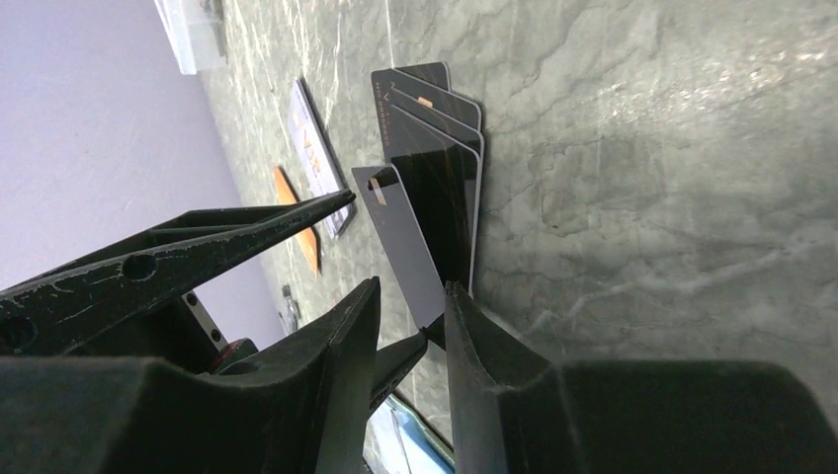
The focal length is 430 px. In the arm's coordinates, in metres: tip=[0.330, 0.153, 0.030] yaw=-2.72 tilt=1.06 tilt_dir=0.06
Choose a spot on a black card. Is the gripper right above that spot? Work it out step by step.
Black card: pixel (405, 247)
Spot straight below the gripper: (447, 275)
Offset right in the picture ~ -0.027 m
Offset up in the picture ~ -0.002 m
Picture right, in the arm's axes = (cos(yaw), sin(yaw)) = (cos(-2.72), sin(-2.72)) = (-0.912, -0.409)
Picture up, in the arm's axes = (-sin(yaw), cos(yaw)) = (0.409, -0.912)
Move = offset right * picture right + offset up * picture up = -0.027 * (-0.912, -0.409) + (-0.002) * (0.409, -0.912) = (0.024, 0.013) m
Target = tip + move = (0.330, 0.153) + (0.024, 0.013) = (0.354, 0.166) m
Distance to move = sqrt(0.024**2 + 0.013**2) = 0.027 m
Lined up (within 0.02 m)? 0.027 >= 0.02, so no
